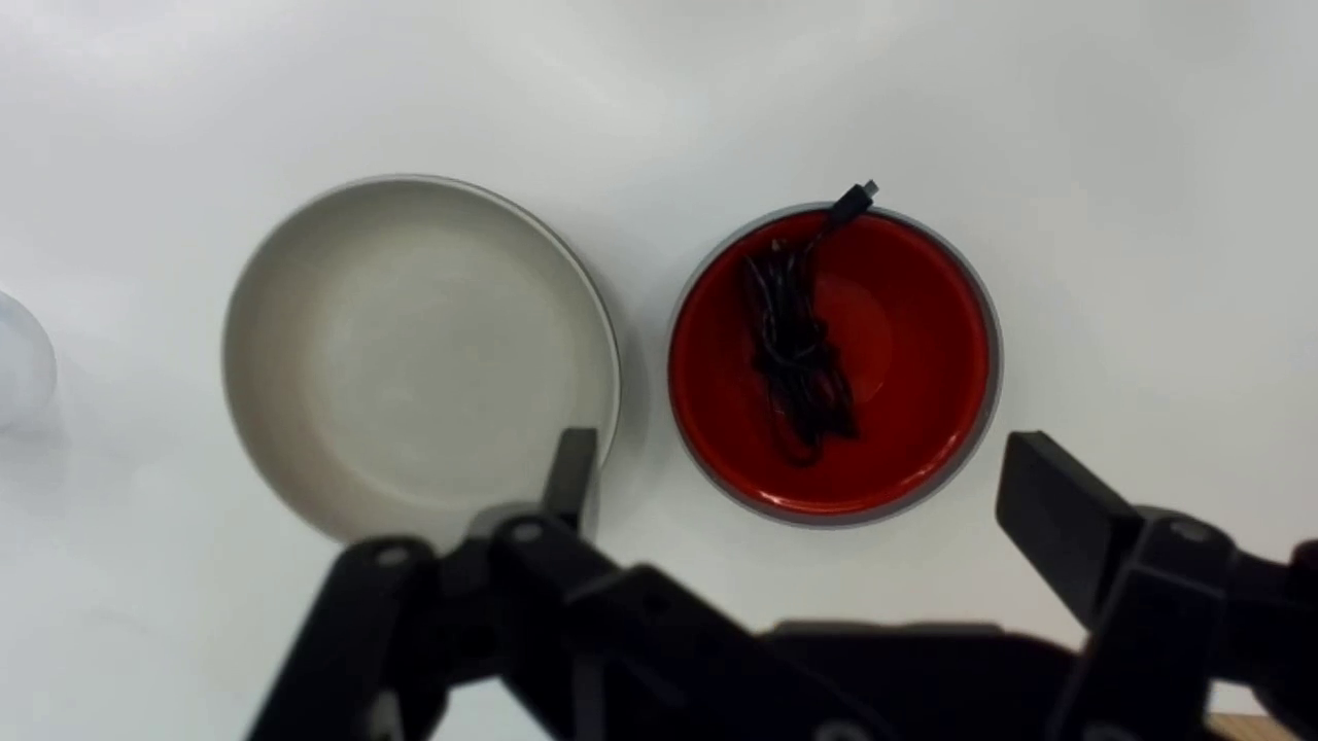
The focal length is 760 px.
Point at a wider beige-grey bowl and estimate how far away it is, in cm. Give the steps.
Pixel: (423, 348)
Edge pixels: (324, 193), (494, 504)
Apparent size = √((494 - 324)² + (504 - 193)²) = 354 px
Actual size ≈ 20.2 cm
Depth = focal length × actual size / apparent size = 760 × 20.2 / 354 = 43.4 cm
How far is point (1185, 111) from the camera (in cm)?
42.8
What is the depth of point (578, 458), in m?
0.14
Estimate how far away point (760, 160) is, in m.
0.44
